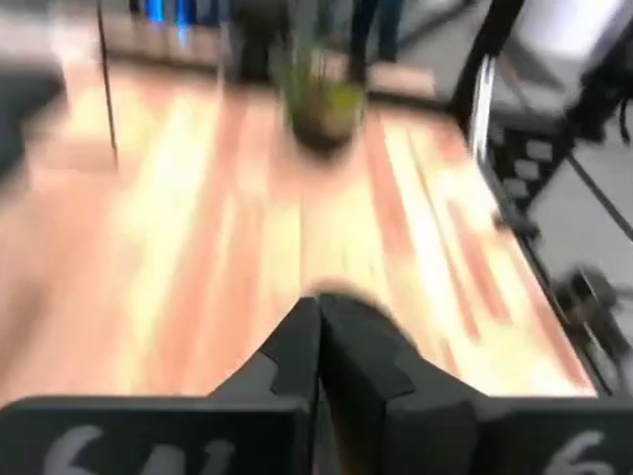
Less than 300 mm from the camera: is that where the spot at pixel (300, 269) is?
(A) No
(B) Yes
(A)
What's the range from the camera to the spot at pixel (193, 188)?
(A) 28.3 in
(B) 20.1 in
(B)
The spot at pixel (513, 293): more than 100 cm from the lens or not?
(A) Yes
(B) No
(B)
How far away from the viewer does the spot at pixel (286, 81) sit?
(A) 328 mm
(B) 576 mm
(B)
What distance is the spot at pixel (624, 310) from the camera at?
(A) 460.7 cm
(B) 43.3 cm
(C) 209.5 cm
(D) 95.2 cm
(B)
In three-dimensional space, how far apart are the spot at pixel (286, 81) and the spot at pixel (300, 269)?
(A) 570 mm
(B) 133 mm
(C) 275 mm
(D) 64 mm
(C)
